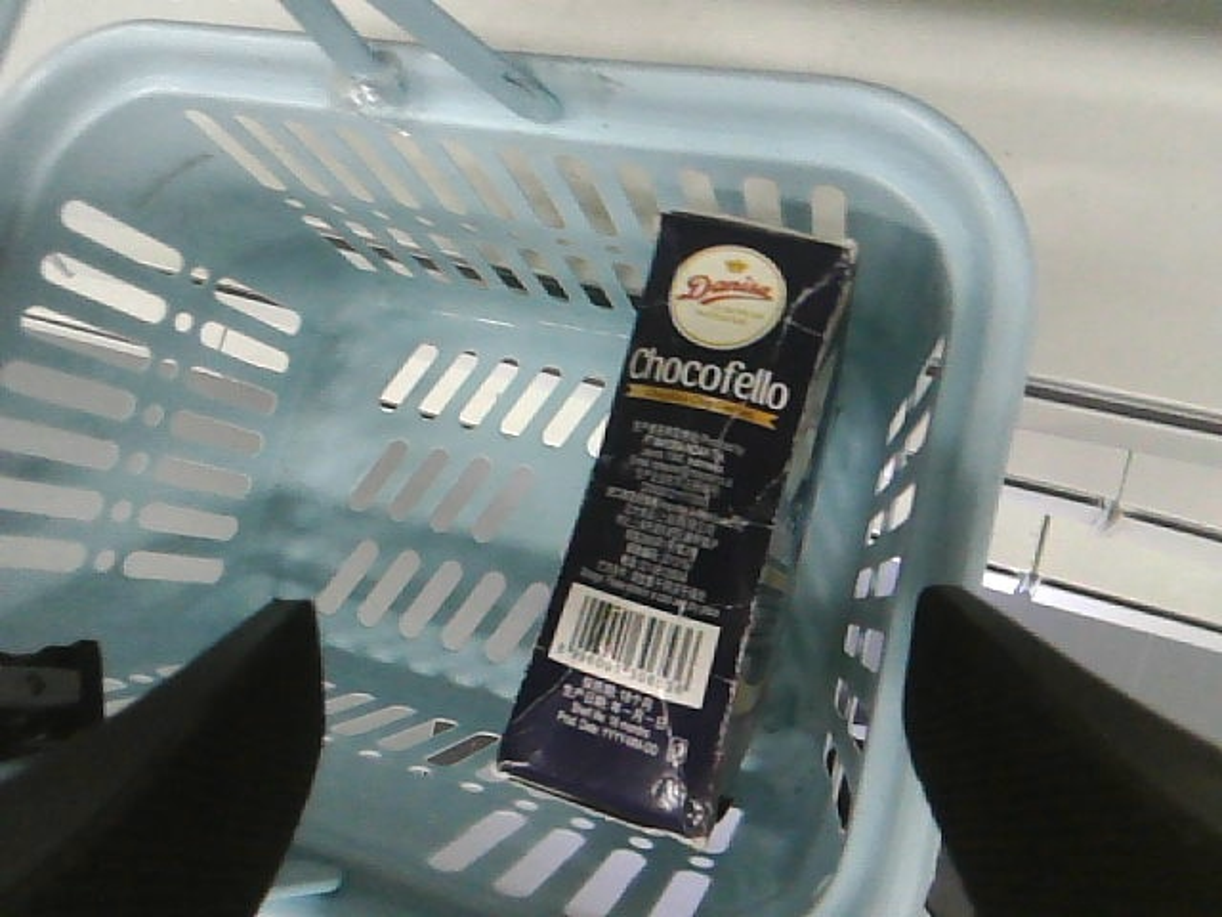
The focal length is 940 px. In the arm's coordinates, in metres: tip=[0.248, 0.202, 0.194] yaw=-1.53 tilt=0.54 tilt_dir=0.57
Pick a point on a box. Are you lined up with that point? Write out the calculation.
Box: pixel (697, 514)
Spot straight below the gripper: (690, 619)
Offset right in the image ≈ 0.001 m
Offset up in the image ≈ 0.019 m
Image right, in the arm's axes = (cos(yaw), sin(yaw)) = (cos(-1.53), sin(-1.53)) = (0.041, -0.999)
Image up, in the arm's axes = (-sin(yaw), cos(yaw)) = (0.999, 0.041)
Move = offset right × image right + offset up × image up = 0.001 × (0.041, -0.999) + 0.019 × (0.999, 0.041) = (0.019, 0.000) m
Target = tip + move = (0.248, 0.202) + (0.019, 0.000) = (0.267, 0.202) m
Length of the move = √(0.019² + 0.000²) = 0.019 m
Lined up (within 0.02 m)? 0.019 < 0.02, so yes
